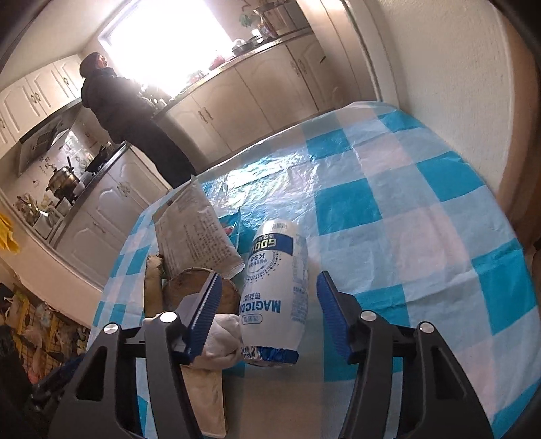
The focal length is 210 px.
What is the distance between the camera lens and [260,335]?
0.097 metres

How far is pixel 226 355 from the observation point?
0.099m

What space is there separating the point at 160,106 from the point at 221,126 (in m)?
0.747

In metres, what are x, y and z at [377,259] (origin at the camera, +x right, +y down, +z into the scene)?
(0.074, 0.025, 0.133)

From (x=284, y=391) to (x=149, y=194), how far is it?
81.22 inches

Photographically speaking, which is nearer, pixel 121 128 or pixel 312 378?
pixel 312 378

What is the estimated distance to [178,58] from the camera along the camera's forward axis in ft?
4.632

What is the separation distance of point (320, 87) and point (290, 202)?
4.998 ft

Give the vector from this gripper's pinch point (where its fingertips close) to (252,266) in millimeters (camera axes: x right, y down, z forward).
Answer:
(-14, -9, 2)

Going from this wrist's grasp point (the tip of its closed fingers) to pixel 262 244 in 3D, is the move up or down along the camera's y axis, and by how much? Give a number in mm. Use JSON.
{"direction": "up", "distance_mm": 23}

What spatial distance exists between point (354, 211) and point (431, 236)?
70 millimetres

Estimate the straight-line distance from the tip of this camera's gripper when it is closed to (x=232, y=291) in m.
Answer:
0.039

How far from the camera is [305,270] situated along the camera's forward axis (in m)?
0.128

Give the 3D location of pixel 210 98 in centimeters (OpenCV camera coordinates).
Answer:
(-47.7, -97.6, 136.3)

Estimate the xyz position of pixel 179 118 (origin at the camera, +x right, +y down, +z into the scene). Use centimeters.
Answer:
(-77.3, -88.2, 146.1)

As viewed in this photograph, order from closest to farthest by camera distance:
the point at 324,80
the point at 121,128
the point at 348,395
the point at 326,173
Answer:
the point at 348,395, the point at 326,173, the point at 121,128, the point at 324,80

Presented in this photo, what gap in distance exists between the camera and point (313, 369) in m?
0.103

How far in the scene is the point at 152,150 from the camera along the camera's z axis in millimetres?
1228

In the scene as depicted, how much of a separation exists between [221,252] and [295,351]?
11.2cm

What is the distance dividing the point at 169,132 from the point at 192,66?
29.81 inches

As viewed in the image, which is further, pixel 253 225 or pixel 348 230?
pixel 253 225

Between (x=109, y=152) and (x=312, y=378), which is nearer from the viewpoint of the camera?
(x=312, y=378)

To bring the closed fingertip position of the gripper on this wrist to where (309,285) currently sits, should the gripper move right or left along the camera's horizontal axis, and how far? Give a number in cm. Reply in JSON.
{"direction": "right", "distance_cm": 2.6}

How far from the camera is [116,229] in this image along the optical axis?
129.8 centimetres

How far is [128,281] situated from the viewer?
0.277 m

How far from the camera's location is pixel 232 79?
4.141 feet

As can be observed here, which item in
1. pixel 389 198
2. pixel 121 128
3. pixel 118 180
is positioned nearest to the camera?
pixel 389 198
